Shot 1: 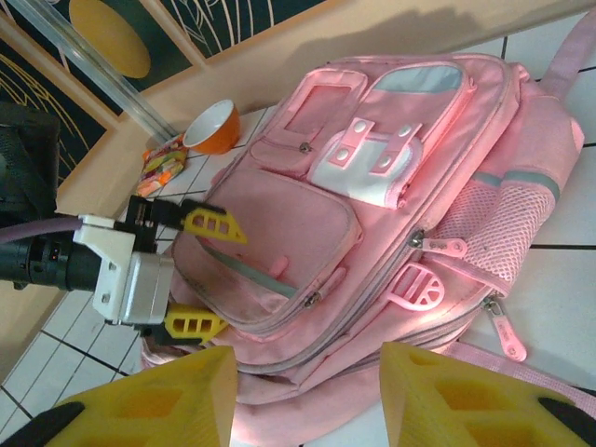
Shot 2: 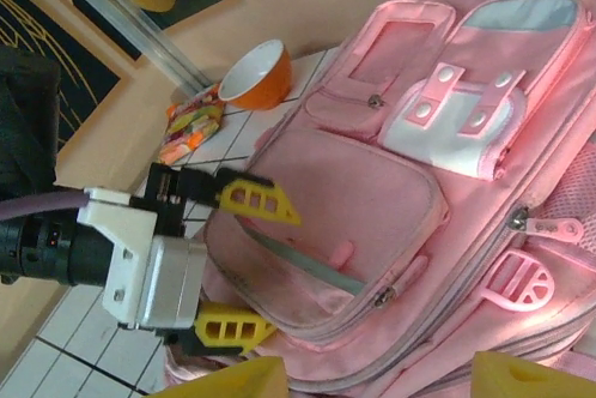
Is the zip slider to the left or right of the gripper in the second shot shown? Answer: right
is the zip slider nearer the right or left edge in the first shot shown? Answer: right
